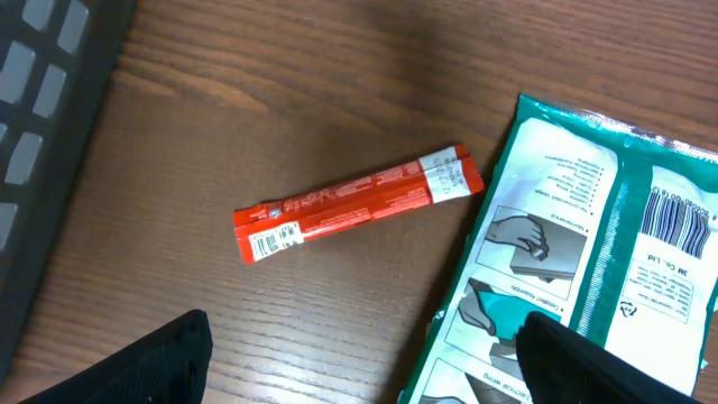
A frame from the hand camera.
In the camera view, does sliding the barcode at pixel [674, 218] away from the packet at pixel [293, 220] mean moving it left or right?
Right.

To put the barcode dead centre, is aiming the camera a bit more to the left the correct fix?
No.

Which way, left or right, should a helper shove the packet at pixel [293, 220], as seen by the camera, so the gap between it and the gripper grows?
Left.

